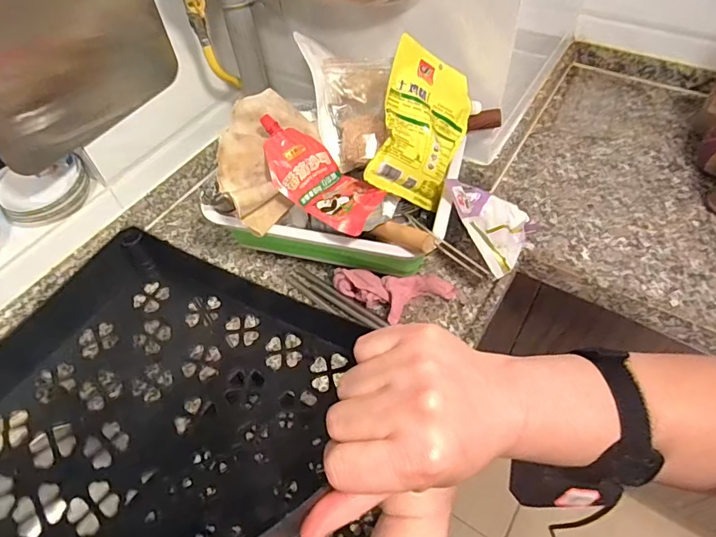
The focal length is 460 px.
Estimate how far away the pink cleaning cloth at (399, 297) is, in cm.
66.5
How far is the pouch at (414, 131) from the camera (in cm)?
64.6
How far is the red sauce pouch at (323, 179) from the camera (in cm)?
61.5
